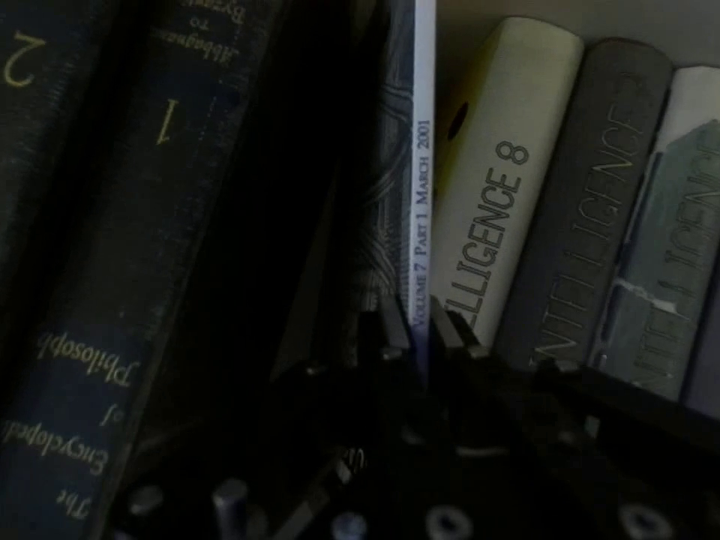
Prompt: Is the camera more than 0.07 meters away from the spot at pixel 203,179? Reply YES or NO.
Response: YES

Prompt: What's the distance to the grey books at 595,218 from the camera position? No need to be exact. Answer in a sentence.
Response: In camera coordinates, the grey books at 595,218 has a depth of 0.24 meters.

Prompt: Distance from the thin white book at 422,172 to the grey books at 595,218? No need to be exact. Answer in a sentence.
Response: The distance from the grey books at 595,218 to the thin white book at 422,172 is 0.13 meters.

